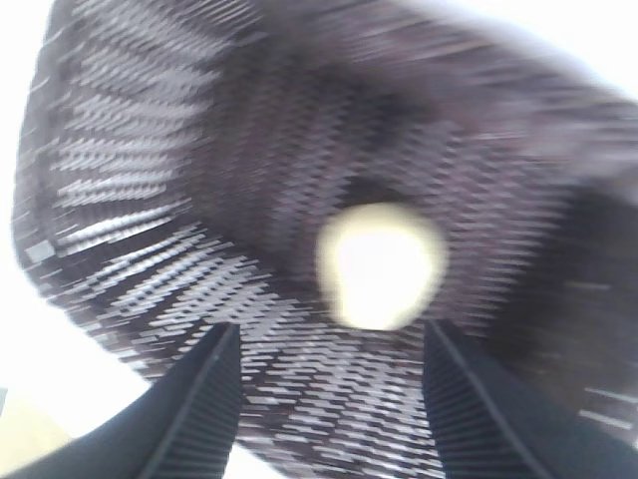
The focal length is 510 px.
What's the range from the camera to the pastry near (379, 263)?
approx. 26.1 cm

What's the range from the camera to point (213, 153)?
approx. 28.2 cm

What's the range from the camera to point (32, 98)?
approx. 21.5 cm

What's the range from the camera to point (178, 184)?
approx. 28.8 cm

